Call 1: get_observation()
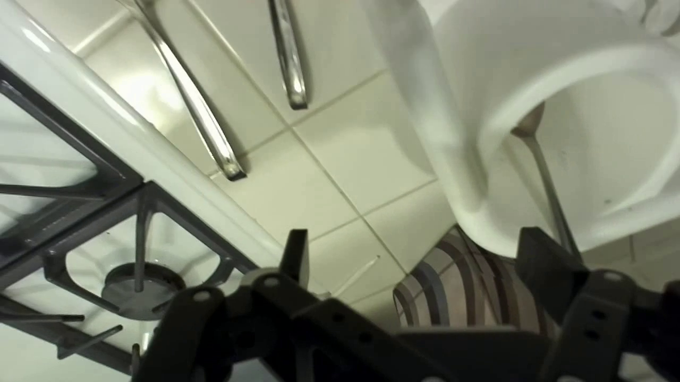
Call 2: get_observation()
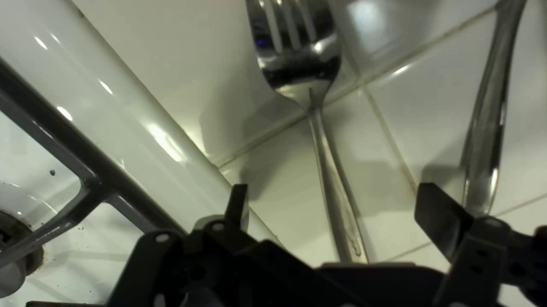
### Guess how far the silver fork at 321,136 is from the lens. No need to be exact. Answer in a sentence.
The camera is separated from the silver fork at 321,136 by 15 centimetres.

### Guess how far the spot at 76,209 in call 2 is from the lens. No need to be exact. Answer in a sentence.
The spot at 76,209 in call 2 sits 15 centimetres from the camera.

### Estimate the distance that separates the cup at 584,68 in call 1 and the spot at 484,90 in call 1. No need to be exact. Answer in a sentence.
The Euclidean distance from the cup at 584,68 in call 1 to the spot at 484,90 in call 1 measures 4 centimetres.

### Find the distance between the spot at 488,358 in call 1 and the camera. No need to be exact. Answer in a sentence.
The spot at 488,358 in call 1 appears at a camera distance of 9 centimetres.

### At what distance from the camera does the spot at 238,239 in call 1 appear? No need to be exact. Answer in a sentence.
In camera coordinates, the spot at 238,239 in call 1 has a depth of 38 centimetres.

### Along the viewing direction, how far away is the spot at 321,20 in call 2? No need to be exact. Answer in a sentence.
The spot at 321,20 in call 2 lies at roughly 12 centimetres from the camera.

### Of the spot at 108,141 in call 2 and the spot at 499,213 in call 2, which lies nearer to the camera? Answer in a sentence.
Comparing the spot at 108,141 in call 2 with the spot at 499,213 in call 2, the nearer to the camera is the spot at 108,141 in call 2.

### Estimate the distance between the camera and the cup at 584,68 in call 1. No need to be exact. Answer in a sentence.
The cup at 584,68 in call 1 lies at roughly 17 centimetres from the camera.

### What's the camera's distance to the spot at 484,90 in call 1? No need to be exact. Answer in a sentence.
The scene depth at the spot at 484,90 in call 1 is 19 centimetres.

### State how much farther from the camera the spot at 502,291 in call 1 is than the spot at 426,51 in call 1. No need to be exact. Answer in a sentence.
Taking the spot at 426,51 in call 1 as the reference, the spot at 502,291 in call 1 is farther away by 19 centimetres.

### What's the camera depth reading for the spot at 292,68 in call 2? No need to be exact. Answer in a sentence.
The spot at 292,68 in call 2 appears at a camera distance of 12 centimetres.

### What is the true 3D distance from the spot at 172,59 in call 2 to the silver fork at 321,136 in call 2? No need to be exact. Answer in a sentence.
The direct distance between the spot at 172,59 in call 2 and the silver fork at 321,136 in call 2 works out to 7 centimetres.

